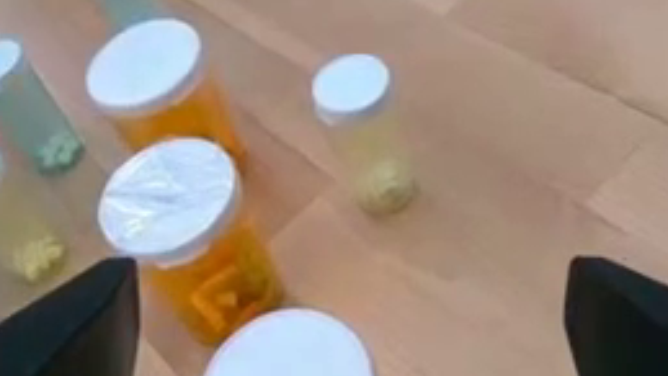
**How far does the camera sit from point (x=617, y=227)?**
approximately 306 mm

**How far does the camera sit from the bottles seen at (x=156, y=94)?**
approximately 304 mm

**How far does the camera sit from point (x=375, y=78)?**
approximately 288 mm

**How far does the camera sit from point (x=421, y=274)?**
approximately 312 mm

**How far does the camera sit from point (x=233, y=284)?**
approximately 291 mm

